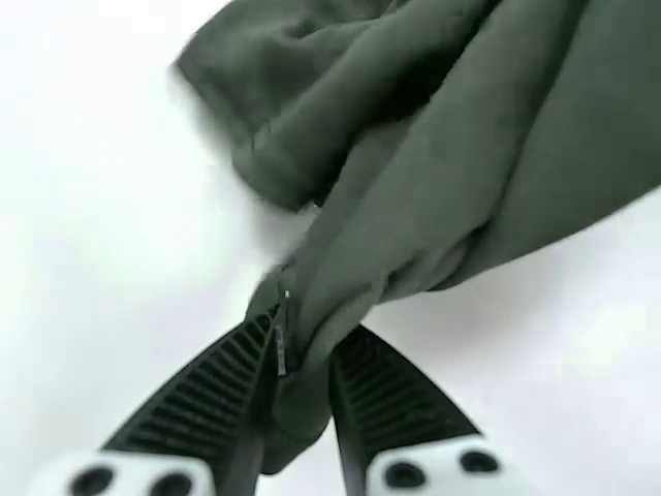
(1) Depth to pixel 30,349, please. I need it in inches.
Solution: 9.9 in.
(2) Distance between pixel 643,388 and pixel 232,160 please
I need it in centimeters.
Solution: 19.9 cm.
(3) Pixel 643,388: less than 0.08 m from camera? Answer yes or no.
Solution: No.
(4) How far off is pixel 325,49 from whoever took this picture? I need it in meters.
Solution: 0.181 m.
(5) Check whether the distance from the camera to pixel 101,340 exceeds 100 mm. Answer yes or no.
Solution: Yes.
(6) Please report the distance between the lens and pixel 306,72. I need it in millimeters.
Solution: 186 mm.
